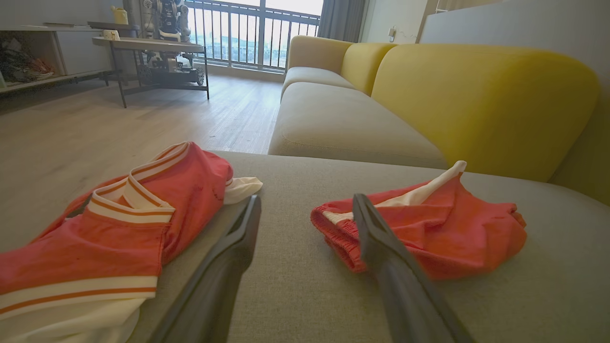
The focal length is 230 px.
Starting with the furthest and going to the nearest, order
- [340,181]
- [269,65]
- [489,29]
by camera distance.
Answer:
[269,65]
[489,29]
[340,181]

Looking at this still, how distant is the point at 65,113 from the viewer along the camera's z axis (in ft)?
4.928

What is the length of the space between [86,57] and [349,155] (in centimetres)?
254.2

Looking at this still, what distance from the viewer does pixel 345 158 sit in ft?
2.269

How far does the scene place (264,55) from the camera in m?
3.651

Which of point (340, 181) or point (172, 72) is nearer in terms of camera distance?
point (340, 181)

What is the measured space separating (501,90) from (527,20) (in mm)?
551

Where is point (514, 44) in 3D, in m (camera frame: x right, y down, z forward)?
(0.856, -0.565, 0.916)

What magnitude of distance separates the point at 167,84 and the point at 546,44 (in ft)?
9.217

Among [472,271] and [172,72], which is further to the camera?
[172,72]

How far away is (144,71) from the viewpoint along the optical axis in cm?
236.6

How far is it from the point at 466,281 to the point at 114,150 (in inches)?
59.44

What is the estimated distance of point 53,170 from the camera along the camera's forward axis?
0.953 meters

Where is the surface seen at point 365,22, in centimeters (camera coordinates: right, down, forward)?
(77.9, -209.8, 302.3)

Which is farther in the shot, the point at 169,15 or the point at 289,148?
the point at 169,15

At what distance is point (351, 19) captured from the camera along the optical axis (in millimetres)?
3242

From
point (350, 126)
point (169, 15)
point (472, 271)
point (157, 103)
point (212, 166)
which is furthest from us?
point (169, 15)

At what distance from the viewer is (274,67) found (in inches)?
146.92

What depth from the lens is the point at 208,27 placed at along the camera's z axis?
343.5 centimetres

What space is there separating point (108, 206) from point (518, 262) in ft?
1.556

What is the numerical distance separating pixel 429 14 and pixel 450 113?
130.1 centimetres

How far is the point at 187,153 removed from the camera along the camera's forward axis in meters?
0.301

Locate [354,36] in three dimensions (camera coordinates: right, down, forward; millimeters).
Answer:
(693, -2101, 3341)
